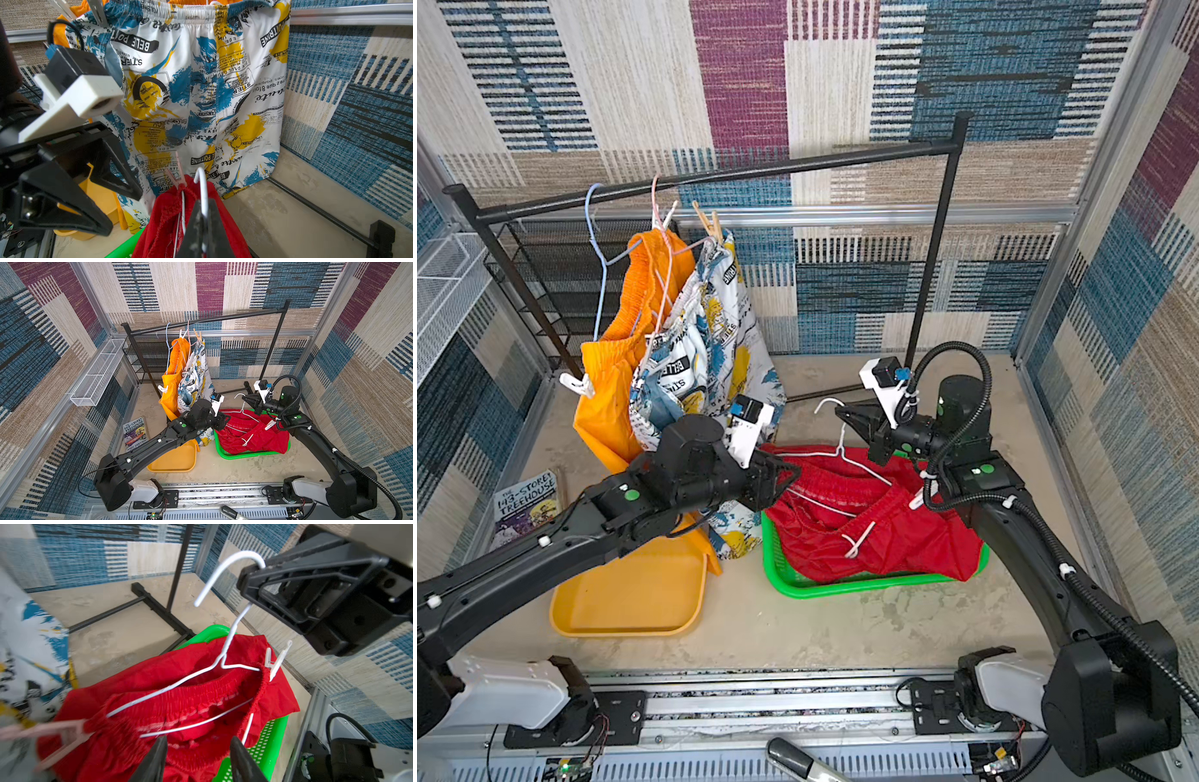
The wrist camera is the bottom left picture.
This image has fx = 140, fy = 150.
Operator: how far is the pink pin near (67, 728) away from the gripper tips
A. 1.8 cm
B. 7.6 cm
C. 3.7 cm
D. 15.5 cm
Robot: D. 15.5 cm
